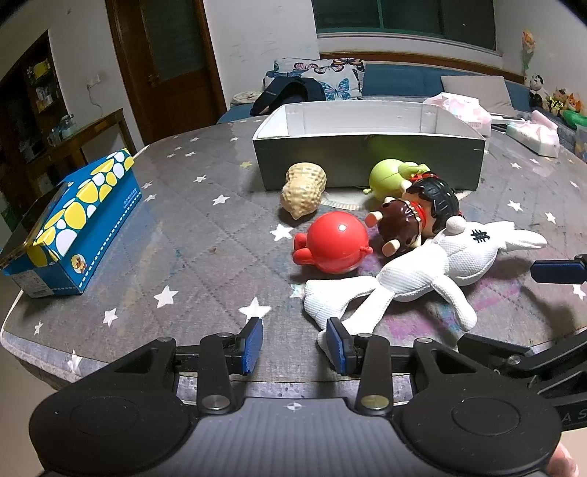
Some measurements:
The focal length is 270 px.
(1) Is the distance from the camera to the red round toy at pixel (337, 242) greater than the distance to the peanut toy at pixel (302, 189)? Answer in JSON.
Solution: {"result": false}
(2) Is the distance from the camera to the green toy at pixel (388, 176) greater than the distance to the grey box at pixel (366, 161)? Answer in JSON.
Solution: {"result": false}
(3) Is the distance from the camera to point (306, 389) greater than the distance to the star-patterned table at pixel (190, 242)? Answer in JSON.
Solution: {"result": false}
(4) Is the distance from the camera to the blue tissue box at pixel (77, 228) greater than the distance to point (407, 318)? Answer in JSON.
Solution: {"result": true}
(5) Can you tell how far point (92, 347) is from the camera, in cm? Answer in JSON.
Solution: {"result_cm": 19.6}
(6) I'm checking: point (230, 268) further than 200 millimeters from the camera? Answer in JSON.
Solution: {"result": true}
